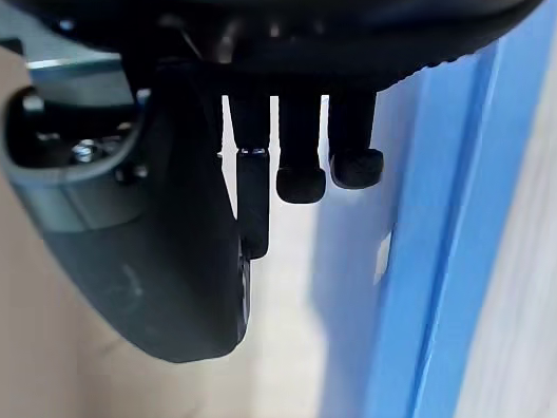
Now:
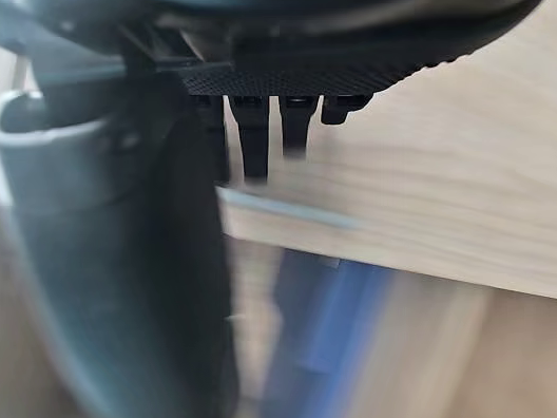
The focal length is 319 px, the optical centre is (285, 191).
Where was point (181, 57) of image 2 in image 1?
on the gripper
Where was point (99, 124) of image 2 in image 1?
on the gripper
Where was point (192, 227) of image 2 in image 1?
on the gripper
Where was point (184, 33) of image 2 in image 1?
on the gripper
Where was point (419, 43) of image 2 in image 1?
on the gripper
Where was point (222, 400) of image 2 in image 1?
on the gripper
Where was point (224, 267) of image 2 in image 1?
on the gripper
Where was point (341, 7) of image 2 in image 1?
on the gripper
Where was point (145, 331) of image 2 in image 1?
on the gripper
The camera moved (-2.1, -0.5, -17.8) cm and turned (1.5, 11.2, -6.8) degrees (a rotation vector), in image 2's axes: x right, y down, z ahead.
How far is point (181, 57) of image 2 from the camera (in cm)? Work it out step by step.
Match in image 1: it moves with the camera, so can't triangulate
Estimated depth ≈ 6.0 cm
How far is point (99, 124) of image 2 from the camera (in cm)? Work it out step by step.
Match in image 1: it moves with the camera, so can't triangulate
Estimated depth ≈ 4.6 cm
